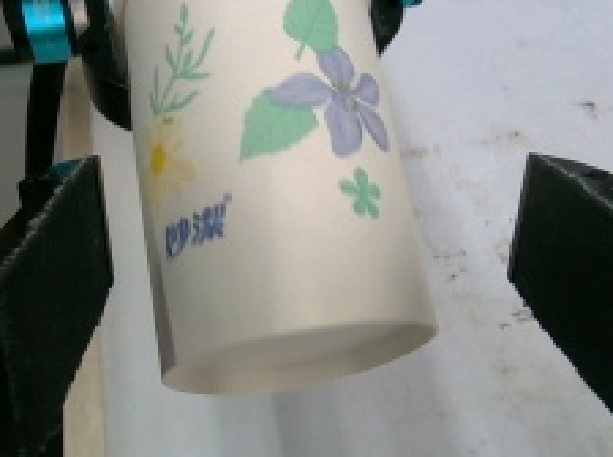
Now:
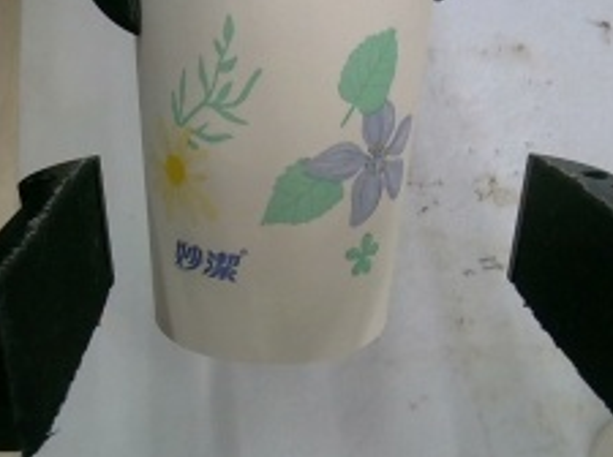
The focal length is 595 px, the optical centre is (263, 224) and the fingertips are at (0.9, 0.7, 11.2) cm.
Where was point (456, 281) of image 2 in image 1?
[494, 335]
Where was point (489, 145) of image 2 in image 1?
[502, 216]
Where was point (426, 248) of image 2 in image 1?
[461, 309]
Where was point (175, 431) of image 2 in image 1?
out of view
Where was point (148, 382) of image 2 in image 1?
[222, 453]
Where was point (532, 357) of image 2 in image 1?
[580, 396]
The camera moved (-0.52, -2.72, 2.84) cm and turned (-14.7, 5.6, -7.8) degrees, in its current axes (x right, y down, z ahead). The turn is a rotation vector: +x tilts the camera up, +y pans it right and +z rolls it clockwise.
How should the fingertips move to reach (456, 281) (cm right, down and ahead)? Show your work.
Same point in image 1: (494, 335)
Lens distortion: small
Corrected for the turn = (494, 335) rotated by (14.7, -5.6, 7.8) degrees = (419, 205)
Shift in y = 205 − 281 = -76 px
Pixels from centre = 205 − 224 = -19 px
Depth = (focal length × move down − pixels from centre × move ahead) ÷ shift = (595 × (-2.72) − (-19) × 2.84) ÷ (-76) = (-1618.4 − (-53.96)) ÷ (-76) = -1564.44 ÷ (-76) = 20.6 cm
Right of the camera = (x − centre x) × depth ÷ focal length = (456 − 263) × 20.6 ÷ 595 = 6.7 cm
Down from the camera = (y − centre y) × depth ÷ focal length = (281 − 224) × 20.6 ÷ 595 = 2.0 cm
Offset = (right, down, depth) − fingertips = (6.7, 2.0, 20.6) − (0.9, 0.7, 11.2) = (5.8, 1.3, 9.4) cm
Between the fingers? no
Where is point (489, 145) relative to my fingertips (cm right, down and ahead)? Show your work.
Same point in image 1: (502, 216)
Lens distortion: small
Corrected for the turn = (502, 216) rotated by (14.7, -5.6, 7.8) degrees = (452, 92)
Shift in y = 92 − 145 = -53 px
Pixels from centre = 92 − 224 = -132 px
Depth = (focal length × move down − pixels from centre × move ahead) ÷ shift = (595 × (-2.72) − (-132) × 2.84) ÷ (-53) = (-1618.4 − (-374.88)) ÷ (-53) = -1243.52 ÷ (-53) = 23.5 cm
Right of the camera = (x − centre x) × depth ÷ focal length = (489 − 263) × 23.5 ÷ 595 = 8.9 cm
Down from the camera = (y − centre y) × depth ÷ focal length = (145 − 224) × 23.5 ÷ 595 = -3.1 cm
Offset = (right, down, depth) − fingertips = (8.9, -3.1, 23.5) − (0.9, 0.7, 11.2) = (8.0, -3.8, 12.3) cm
Between the fingers? no
